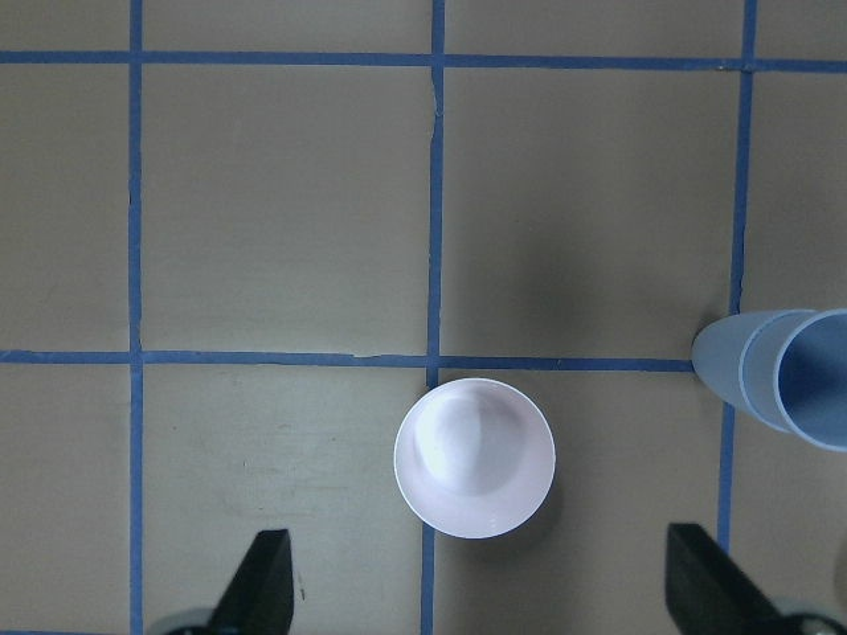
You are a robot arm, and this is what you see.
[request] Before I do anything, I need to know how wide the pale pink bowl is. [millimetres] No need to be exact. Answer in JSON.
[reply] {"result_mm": 118}
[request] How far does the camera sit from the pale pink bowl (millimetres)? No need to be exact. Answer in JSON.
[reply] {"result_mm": 485}
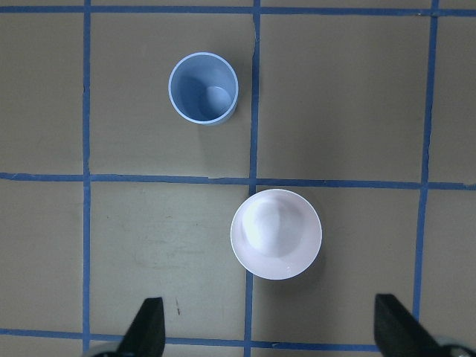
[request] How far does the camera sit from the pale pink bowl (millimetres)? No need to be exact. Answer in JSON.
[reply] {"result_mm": 482}
